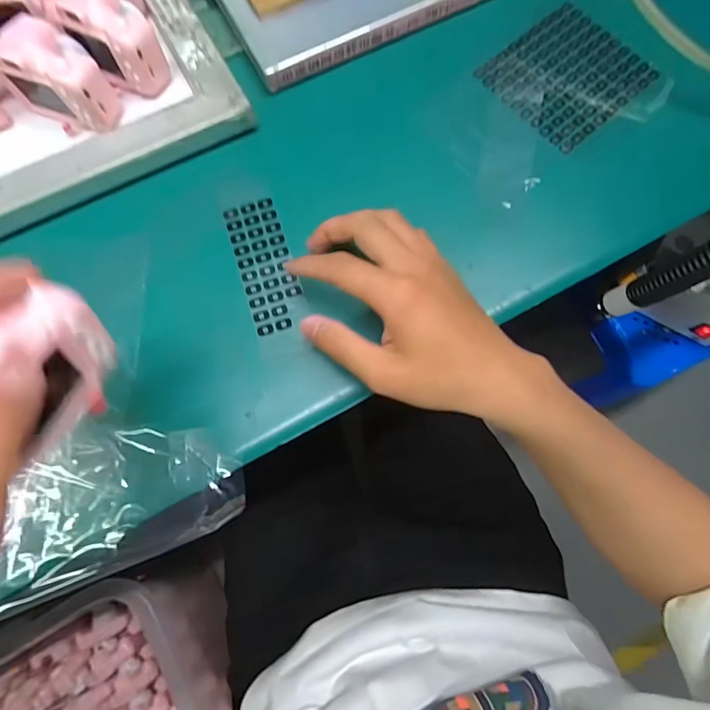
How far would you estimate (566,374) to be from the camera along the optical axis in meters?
0.756

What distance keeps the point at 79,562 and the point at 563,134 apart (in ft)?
1.497

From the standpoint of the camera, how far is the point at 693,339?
2.094 feet

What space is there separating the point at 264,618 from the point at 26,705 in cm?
50.3

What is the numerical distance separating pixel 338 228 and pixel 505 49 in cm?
24.2

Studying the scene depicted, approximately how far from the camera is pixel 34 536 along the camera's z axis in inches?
10.86

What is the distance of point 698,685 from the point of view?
0.294 metres

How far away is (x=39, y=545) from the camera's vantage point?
0.276 meters

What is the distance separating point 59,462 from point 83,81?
0.841 ft

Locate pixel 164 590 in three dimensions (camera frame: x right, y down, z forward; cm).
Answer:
(-31.7, 39.1, 75.0)

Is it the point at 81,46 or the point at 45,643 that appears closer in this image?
the point at 81,46

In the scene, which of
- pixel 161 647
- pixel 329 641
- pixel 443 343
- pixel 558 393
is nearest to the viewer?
pixel 443 343

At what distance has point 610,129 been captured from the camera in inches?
13.46

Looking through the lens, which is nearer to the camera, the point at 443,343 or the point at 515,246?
the point at 443,343

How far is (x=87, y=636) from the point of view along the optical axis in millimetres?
724

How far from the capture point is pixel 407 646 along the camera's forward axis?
374 mm

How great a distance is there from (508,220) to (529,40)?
175 millimetres

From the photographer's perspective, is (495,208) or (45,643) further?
(45,643)

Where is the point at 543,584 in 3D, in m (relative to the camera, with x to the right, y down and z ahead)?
(0.206, 0.249, 0.487)

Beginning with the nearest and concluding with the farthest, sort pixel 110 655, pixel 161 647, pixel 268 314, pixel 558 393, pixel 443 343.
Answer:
pixel 443 343
pixel 558 393
pixel 268 314
pixel 161 647
pixel 110 655

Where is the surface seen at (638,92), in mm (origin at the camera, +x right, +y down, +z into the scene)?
(231, -214, 348)

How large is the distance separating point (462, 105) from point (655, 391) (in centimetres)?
159.3

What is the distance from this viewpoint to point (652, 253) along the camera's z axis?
0.576m
